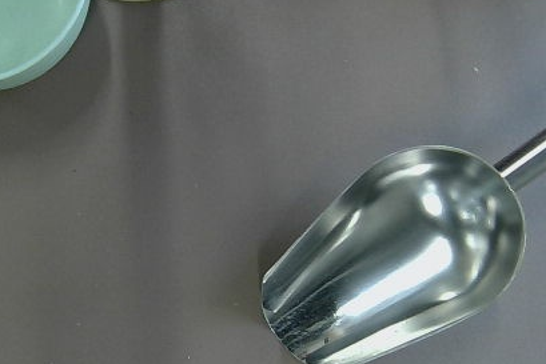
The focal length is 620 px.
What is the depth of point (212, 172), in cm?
38.4
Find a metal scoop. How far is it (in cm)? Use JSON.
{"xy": [418, 246], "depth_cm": 34.9}
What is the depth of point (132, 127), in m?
0.390
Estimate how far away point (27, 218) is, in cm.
39.2
